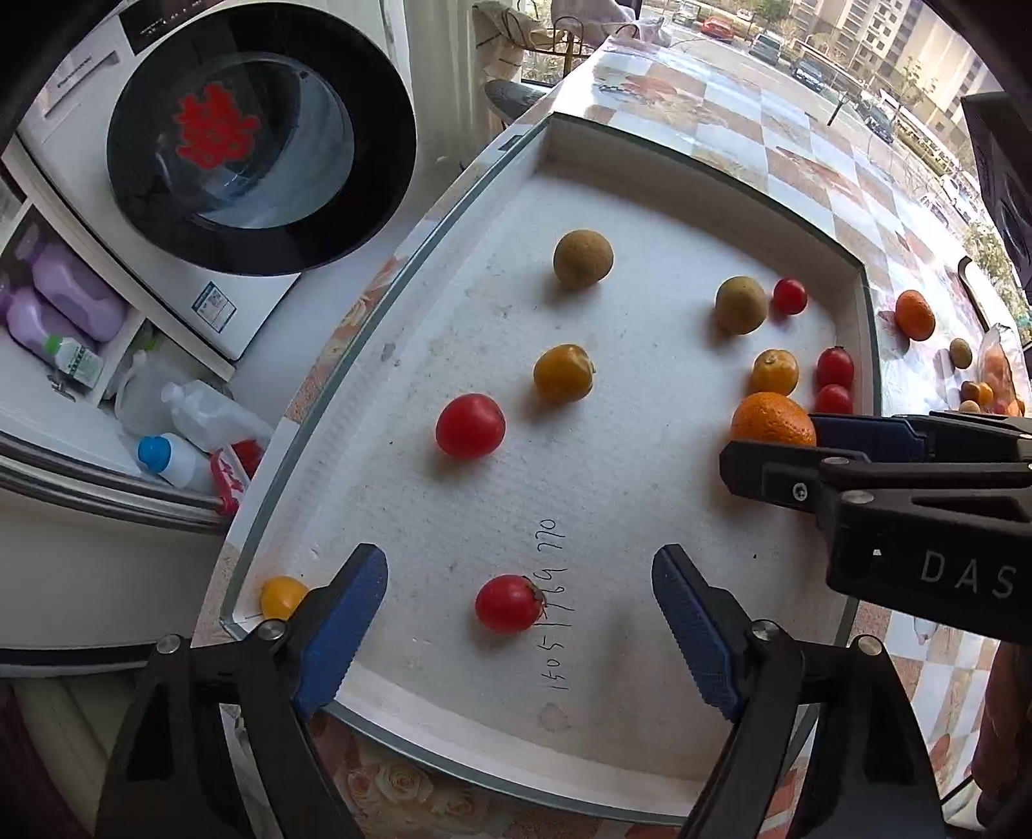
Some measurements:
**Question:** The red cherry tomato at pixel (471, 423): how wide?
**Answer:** 2.4 centimetres.

